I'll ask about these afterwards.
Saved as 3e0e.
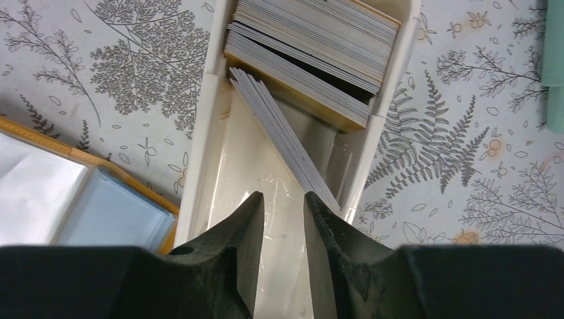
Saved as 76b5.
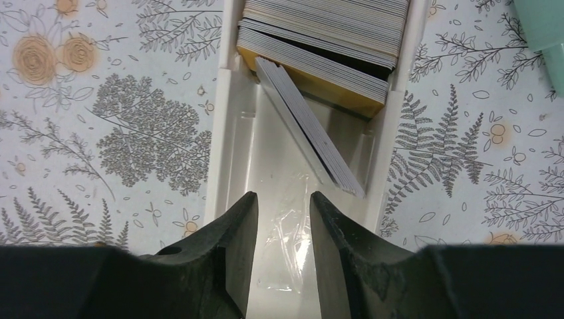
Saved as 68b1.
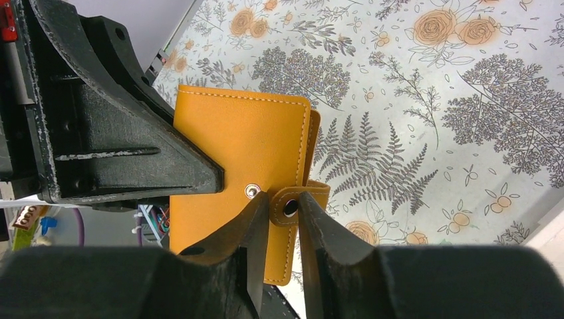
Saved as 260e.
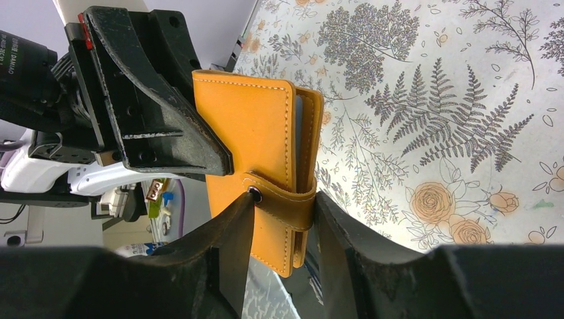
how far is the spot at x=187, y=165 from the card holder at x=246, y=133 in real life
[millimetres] approximately 54 millimetres
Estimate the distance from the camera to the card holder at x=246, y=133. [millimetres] approximately 143 millimetres
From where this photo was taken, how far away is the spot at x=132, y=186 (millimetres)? approximately 1292 millimetres
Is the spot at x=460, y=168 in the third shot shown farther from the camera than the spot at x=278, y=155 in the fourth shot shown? yep
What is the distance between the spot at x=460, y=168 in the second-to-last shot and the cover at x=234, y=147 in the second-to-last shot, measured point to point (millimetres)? approximately 225 millimetres
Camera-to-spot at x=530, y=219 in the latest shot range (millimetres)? approximately 215 millimetres
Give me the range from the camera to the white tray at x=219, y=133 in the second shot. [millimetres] approximately 157 millimetres
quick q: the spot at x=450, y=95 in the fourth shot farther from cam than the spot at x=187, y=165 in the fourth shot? yep
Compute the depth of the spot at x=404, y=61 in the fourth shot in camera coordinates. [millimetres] approximately 305 millimetres
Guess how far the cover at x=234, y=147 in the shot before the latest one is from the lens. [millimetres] approximately 148 millimetres
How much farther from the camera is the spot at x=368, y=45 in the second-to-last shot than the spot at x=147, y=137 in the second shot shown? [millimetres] 104 millimetres
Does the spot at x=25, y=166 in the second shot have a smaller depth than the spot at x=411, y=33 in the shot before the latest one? yep
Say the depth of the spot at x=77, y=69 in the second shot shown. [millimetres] approximately 229 millimetres
